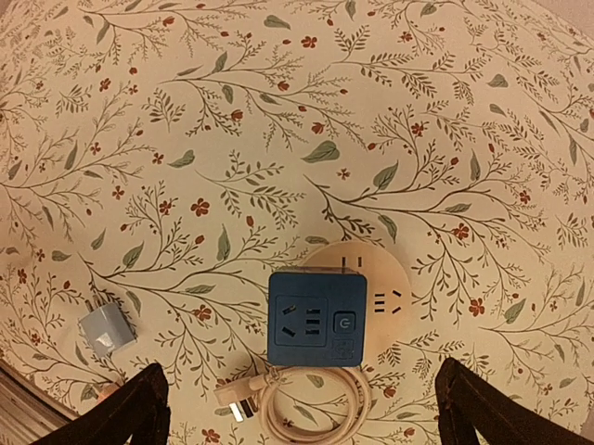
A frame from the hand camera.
Question: For the log: distance between the surface at (172, 64) and the cube near (316, 321)? Answer in a sentence.
Answer: The actual distance between the surface at (172, 64) and the cube near (316, 321) is close to 11.6 inches.

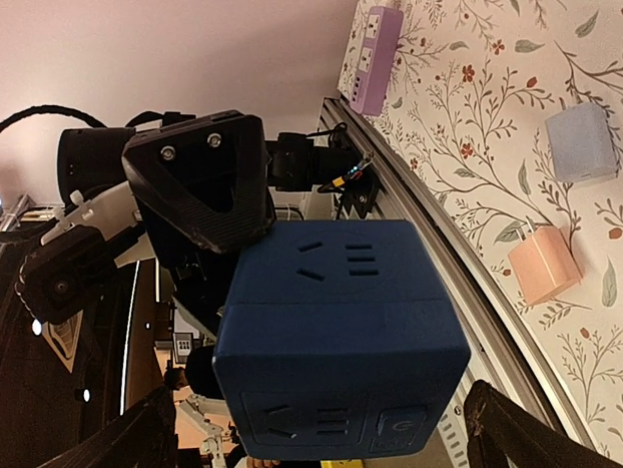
Question: For the log: distance between the surface at (533, 221) and the pale blue block near (585, 143)? Answer in a sentence.
Answer: The actual distance between the surface at (533, 221) and the pale blue block near (585, 143) is close to 3.3 inches.

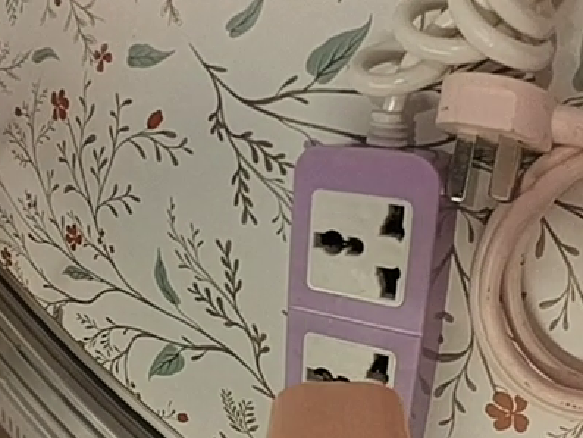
Question: For the log: distance between the power strip near (369, 235) and the pink plug near (495, 109)? Answer in a sentence.
Answer: The actual distance between the power strip near (369, 235) and the pink plug near (495, 109) is close to 2.2 inches.

